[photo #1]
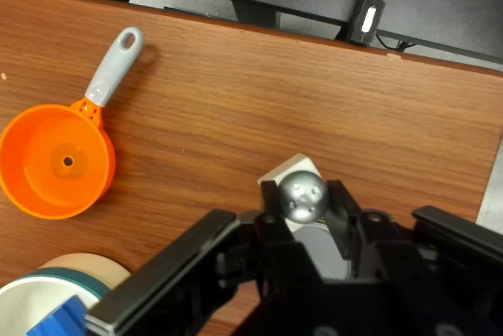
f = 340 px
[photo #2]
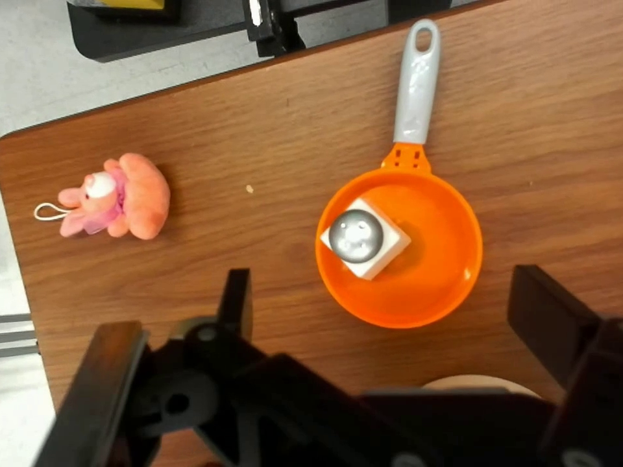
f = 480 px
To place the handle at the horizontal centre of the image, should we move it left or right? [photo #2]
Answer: left
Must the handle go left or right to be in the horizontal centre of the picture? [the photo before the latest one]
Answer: right
